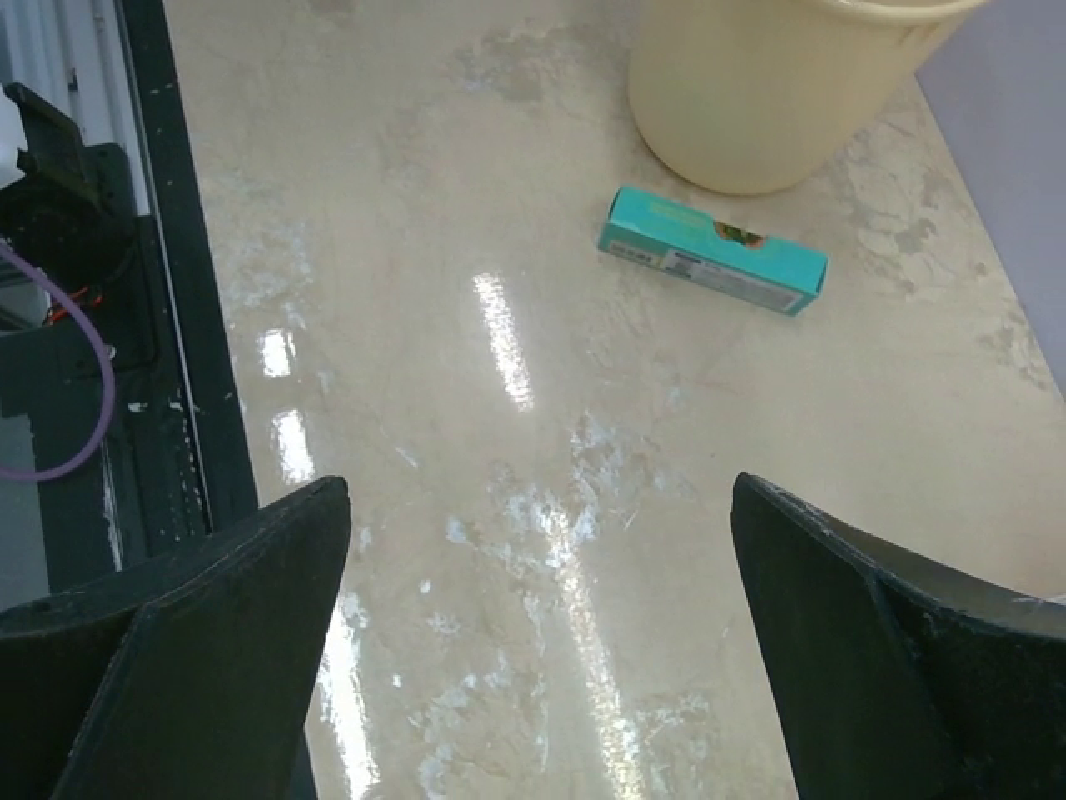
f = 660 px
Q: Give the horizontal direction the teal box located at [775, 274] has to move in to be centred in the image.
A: left
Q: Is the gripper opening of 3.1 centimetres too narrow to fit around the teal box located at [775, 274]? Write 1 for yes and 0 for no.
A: 1
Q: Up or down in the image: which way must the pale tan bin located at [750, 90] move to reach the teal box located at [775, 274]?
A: down
